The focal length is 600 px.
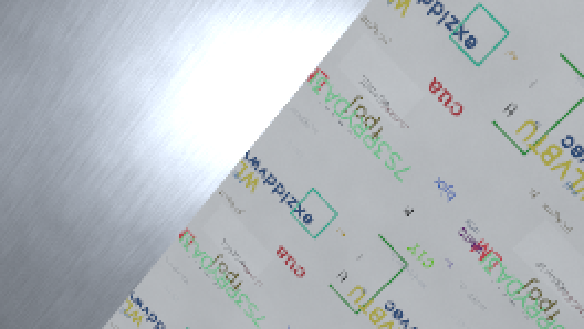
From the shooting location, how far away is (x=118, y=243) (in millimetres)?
268

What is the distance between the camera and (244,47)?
0.226m

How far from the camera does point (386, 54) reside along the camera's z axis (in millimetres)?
200

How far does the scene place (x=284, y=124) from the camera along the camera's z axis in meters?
0.223

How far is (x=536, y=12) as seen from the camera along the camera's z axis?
17.5cm

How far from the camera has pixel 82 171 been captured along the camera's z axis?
271 mm

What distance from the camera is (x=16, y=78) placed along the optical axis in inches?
10.99

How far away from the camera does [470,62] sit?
187 mm
